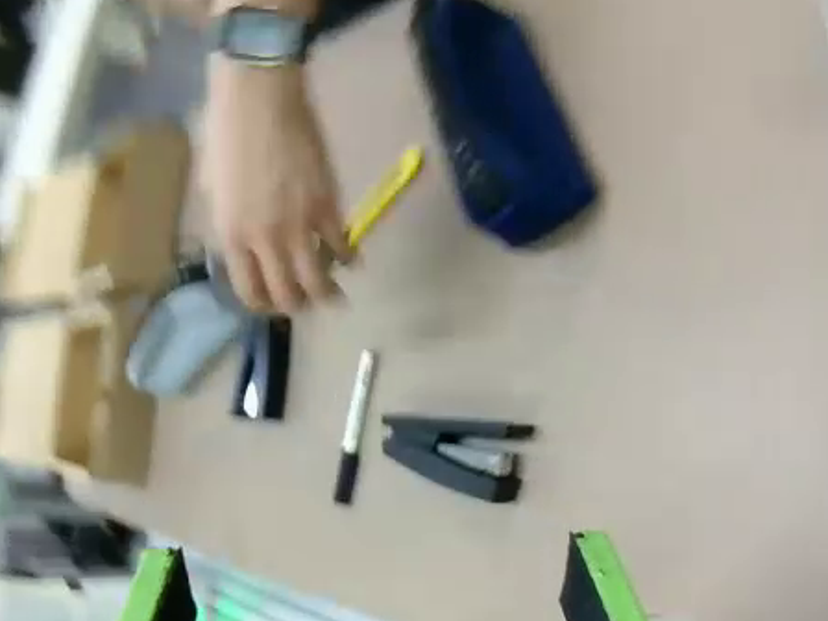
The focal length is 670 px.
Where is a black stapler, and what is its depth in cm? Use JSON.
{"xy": [444, 450], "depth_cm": 48.8}
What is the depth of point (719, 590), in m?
0.334
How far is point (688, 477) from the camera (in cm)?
36.1
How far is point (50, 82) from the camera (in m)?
1.864
